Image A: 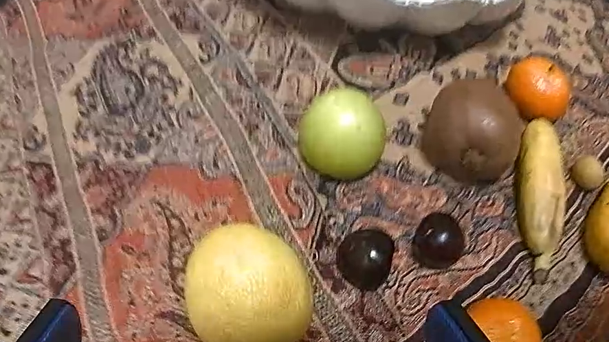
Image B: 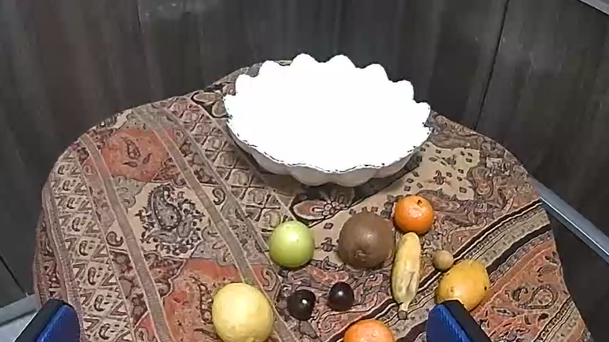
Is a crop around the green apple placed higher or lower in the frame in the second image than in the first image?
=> Lower
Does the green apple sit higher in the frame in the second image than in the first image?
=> No
